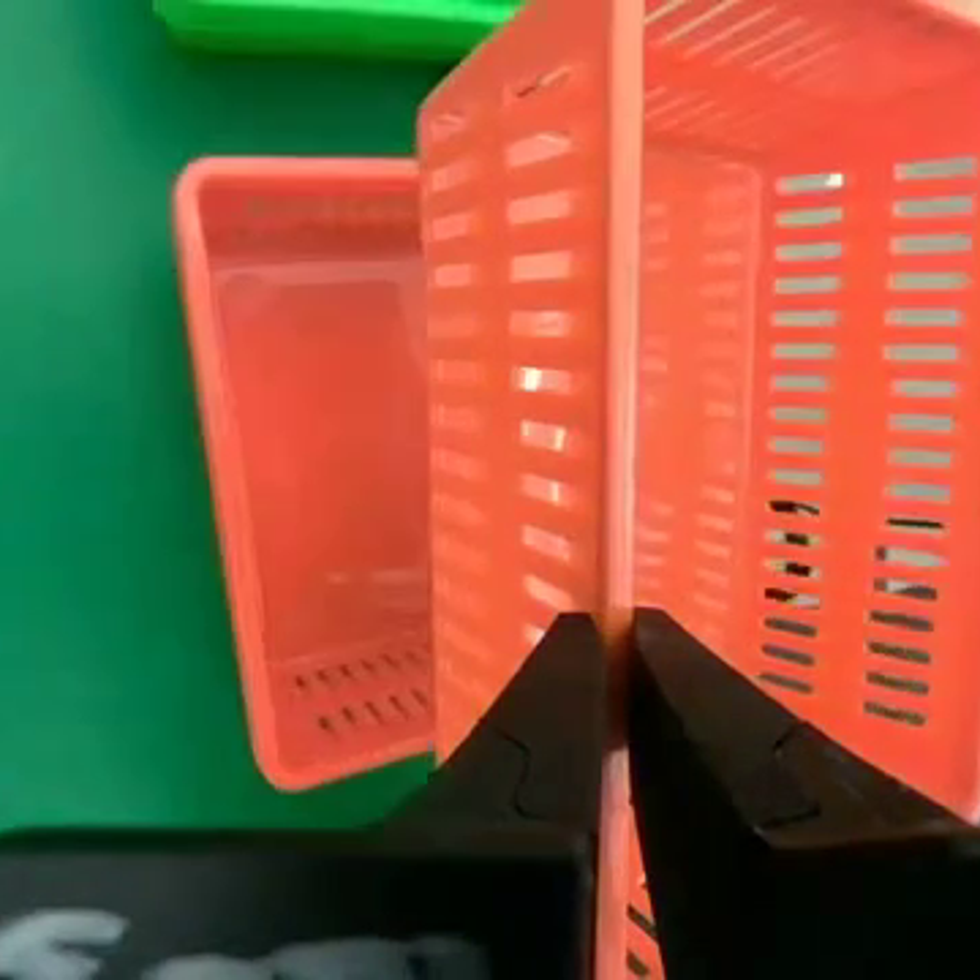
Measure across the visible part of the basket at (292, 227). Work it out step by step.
Actual size ≈ 14.9 cm
Edges: (293, 162), (330, 779)
Size in pixels = sqrt((330 - 293)^2 + (779 - 162)^2) = 618 px
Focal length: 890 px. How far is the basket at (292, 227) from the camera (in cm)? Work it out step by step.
Depth = focal length * actual size / size in pixels = 890 * 14.9 / 618 = 21.5 cm
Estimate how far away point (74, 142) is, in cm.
23.6
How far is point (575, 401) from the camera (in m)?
0.106
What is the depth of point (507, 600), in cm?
12.7
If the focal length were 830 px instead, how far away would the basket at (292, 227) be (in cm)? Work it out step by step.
Depth = focal length * actual size / size in pixels = 830 * 14.9 / 618 = 20.0 cm
